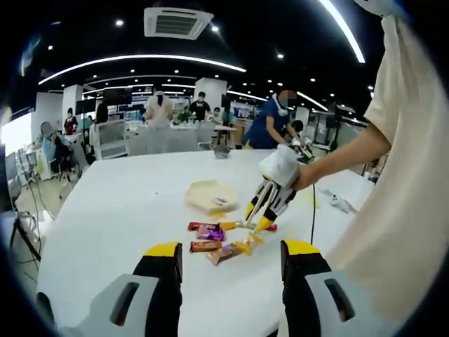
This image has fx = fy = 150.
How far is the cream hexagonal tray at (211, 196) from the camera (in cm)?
59.7
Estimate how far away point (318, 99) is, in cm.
473.4
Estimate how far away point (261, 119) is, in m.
1.516
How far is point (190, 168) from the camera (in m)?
0.859
